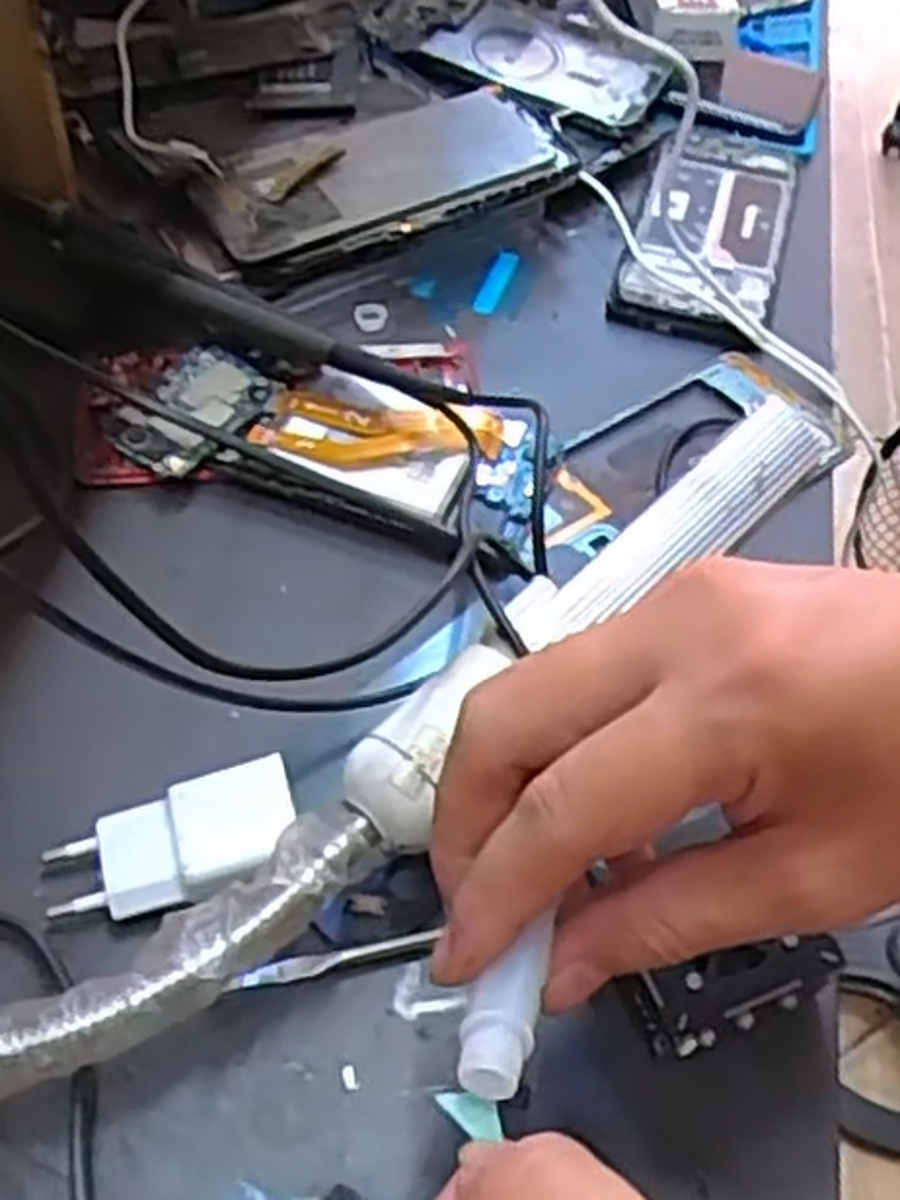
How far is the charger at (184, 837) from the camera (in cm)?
37.0
